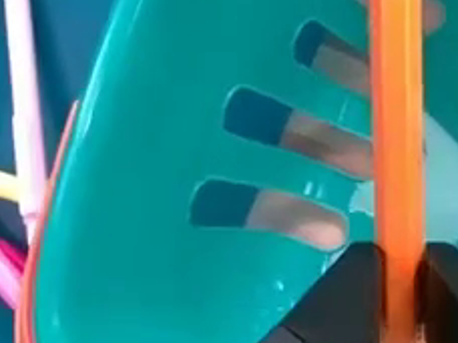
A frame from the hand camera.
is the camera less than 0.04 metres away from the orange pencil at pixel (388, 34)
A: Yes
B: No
B
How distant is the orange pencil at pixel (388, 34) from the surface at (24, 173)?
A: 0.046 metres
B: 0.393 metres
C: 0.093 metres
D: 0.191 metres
D
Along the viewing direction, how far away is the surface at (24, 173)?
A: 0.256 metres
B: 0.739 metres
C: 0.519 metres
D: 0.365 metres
A
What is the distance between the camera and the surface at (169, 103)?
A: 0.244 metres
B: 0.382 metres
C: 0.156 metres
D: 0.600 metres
C
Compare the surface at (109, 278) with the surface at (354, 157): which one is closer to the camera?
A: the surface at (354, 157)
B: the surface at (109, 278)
B
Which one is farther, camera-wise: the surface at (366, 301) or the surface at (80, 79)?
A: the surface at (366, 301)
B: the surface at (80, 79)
B
